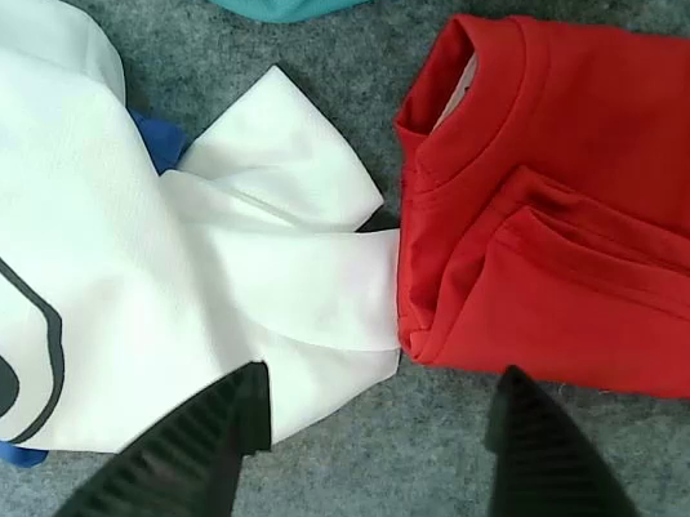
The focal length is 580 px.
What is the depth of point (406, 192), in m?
0.216
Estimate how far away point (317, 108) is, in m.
0.222
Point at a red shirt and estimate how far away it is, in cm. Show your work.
Position in the image: (562, 199)
Opposite edges: (559, 23), (559, 379)
Size in the image = 379 - 23 = 356 px
Physical size ≈ 12.4 cm
Depth = focal length · physical size / size in the image = 580 · 12.4 / 356 = 20.2 cm
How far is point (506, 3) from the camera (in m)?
0.215
